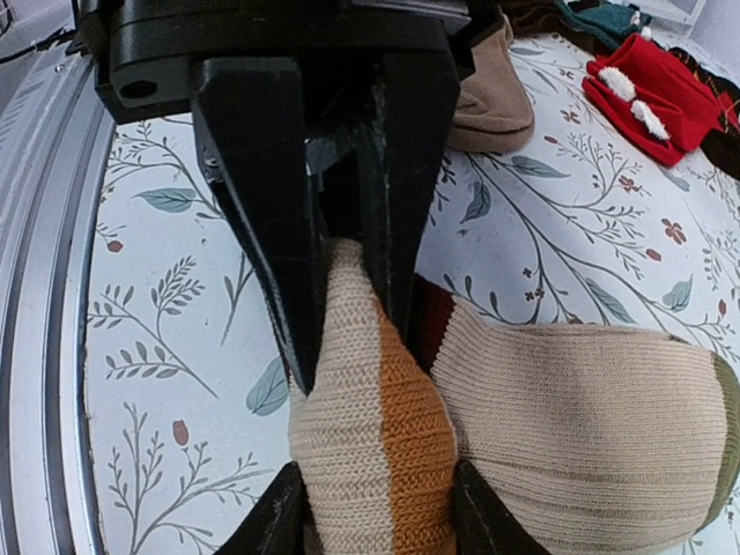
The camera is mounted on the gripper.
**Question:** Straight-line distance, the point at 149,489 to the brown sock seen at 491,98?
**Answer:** 0.231m

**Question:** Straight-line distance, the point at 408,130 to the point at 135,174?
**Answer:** 0.157m

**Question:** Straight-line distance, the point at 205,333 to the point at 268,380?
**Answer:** 0.029m

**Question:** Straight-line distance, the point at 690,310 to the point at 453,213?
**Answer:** 0.122m

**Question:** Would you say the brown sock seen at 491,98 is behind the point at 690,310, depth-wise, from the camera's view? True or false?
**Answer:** true

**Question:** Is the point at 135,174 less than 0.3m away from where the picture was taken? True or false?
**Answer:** true

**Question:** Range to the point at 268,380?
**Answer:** 0.121m

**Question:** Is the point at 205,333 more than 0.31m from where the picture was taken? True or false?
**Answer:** false

